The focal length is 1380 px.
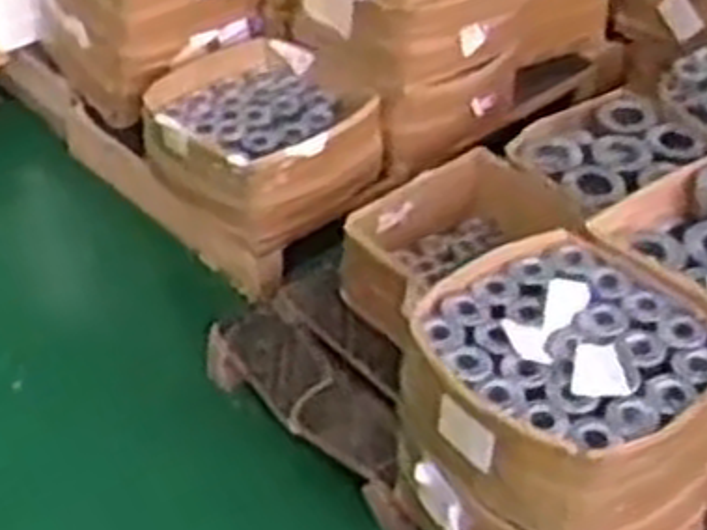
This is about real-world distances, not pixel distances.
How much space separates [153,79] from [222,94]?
175 mm

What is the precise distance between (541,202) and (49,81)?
996 mm

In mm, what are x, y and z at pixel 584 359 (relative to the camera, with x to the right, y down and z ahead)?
(277, 113, 1672)

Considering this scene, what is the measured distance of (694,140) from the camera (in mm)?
2233

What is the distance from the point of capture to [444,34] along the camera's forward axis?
7.684 feet

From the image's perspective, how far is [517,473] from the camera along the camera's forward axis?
1.620m

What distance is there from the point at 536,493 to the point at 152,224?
1167mm

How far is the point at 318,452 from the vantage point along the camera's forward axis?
204.8 cm

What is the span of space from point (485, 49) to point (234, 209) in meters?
0.531

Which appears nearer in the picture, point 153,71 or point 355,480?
point 355,480

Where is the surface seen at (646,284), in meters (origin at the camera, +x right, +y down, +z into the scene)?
(0.376, 0.025, 1.791)

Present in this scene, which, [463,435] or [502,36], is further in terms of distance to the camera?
[502,36]

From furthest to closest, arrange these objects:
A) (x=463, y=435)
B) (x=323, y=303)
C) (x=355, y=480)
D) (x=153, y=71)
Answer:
(x=153, y=71) > (x=323, y=303) > (x=355, y=480) > (x=463, y=435)

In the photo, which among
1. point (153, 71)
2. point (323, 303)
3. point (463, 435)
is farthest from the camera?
point (153, 71)

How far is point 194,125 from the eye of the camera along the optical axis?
7.502 feet

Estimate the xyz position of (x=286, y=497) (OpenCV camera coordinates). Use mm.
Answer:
(-101, 348, 2074)

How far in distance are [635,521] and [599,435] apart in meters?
0.227

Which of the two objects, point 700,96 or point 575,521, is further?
point 700,96

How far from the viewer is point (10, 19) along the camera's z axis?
257.0 centimetres

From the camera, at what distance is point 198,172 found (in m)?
2.254

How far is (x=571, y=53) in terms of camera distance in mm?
2848

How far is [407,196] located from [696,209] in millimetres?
432

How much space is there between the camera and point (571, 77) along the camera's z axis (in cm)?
293.7
